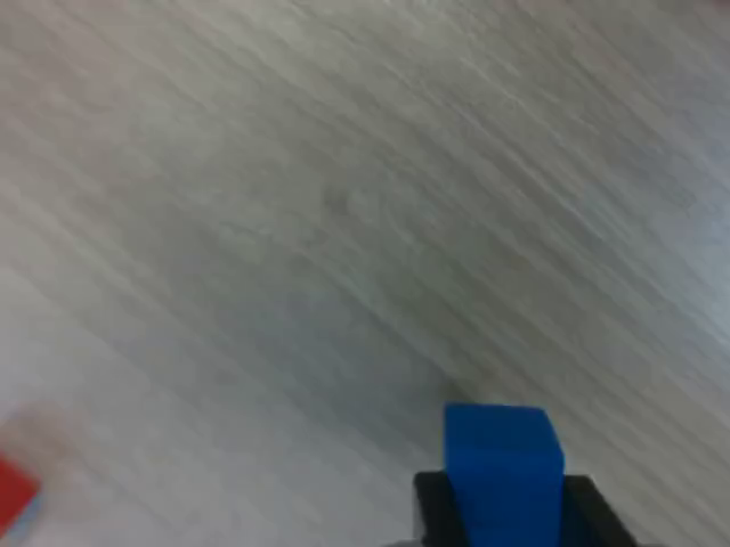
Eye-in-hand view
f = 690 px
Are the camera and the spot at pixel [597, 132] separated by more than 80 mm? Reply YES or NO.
YES
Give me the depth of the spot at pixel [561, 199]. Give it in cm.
About 17.9 cm
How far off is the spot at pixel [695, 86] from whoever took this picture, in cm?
About 16.9 cm
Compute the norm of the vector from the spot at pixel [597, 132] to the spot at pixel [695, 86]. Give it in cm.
About 2.4 cm
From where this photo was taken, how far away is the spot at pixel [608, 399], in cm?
About 19.3 cm
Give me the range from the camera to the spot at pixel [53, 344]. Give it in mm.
About 203 mm
